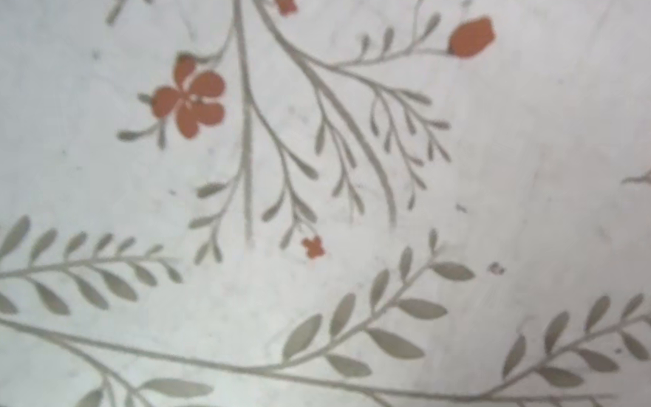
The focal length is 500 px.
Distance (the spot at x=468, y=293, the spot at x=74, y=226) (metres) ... 0.074
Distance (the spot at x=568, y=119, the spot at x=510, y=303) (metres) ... 0.033
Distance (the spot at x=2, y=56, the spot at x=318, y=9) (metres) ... 0.057
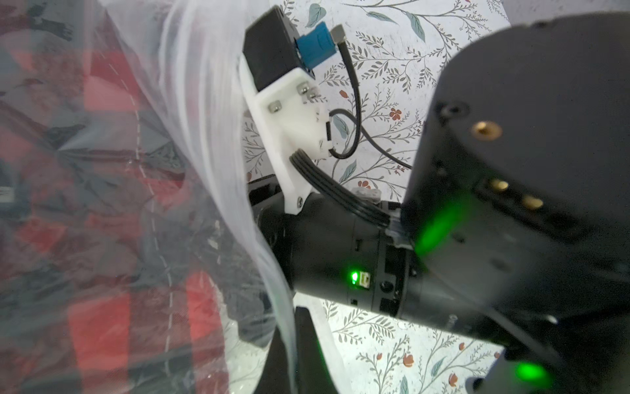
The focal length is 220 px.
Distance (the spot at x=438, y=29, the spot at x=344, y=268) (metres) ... 0.335
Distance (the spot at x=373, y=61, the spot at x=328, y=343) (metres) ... 0.288
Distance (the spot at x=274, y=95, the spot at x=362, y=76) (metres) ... 0.189
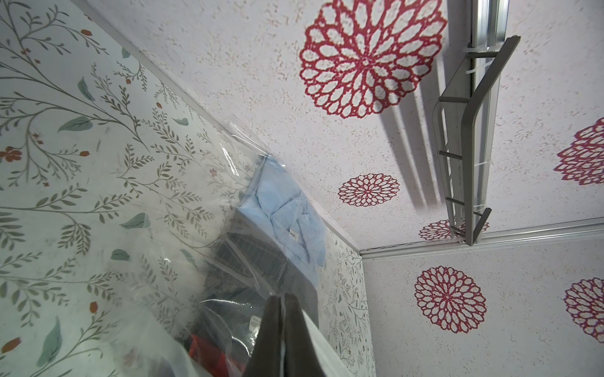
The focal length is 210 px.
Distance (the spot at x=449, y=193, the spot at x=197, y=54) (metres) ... 0.547
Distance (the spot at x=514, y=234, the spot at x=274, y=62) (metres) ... 0.954
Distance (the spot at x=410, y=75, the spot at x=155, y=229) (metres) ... 0.418
